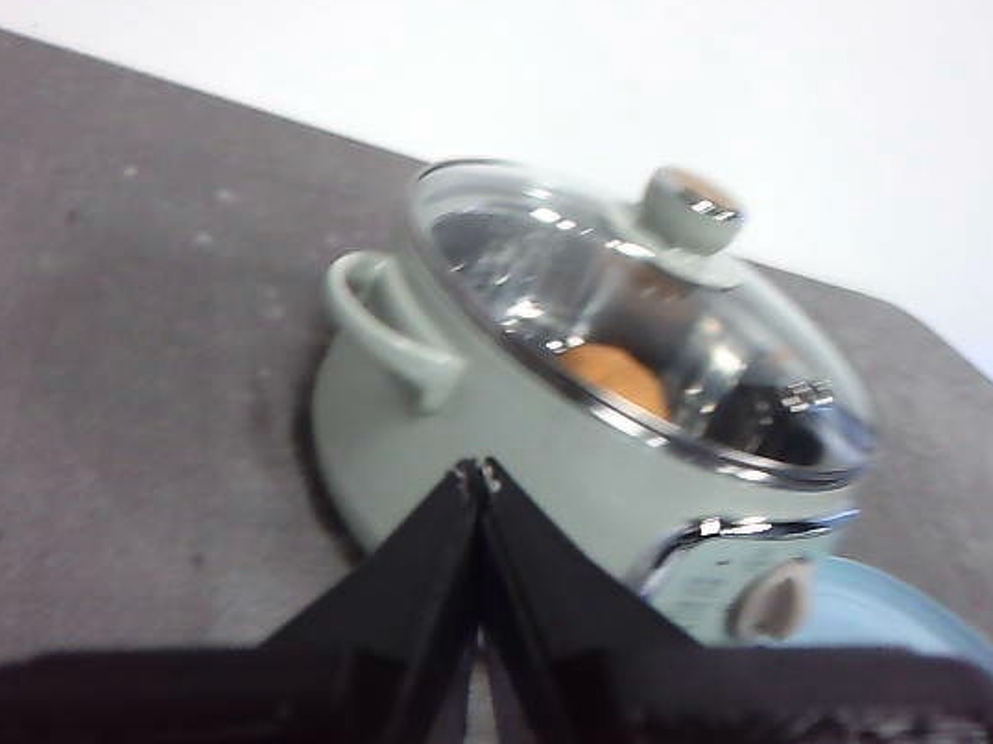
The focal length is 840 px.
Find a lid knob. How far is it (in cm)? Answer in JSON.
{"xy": [689, 205], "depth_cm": 34.9}
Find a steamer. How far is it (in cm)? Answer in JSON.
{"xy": [593, 429], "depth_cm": 28.6}
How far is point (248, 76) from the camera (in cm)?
76.8
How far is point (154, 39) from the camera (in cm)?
72.5
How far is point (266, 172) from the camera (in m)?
0.672
